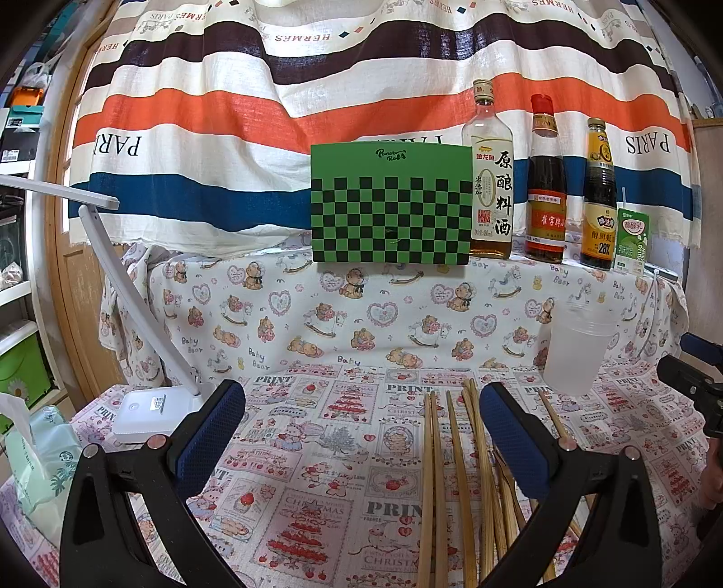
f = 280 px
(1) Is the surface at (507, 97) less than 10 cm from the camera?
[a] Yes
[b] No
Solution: b
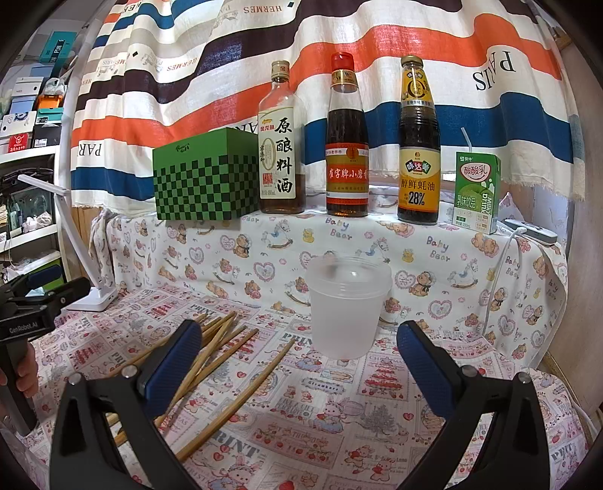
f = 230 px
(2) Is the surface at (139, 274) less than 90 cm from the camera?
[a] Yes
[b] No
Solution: a
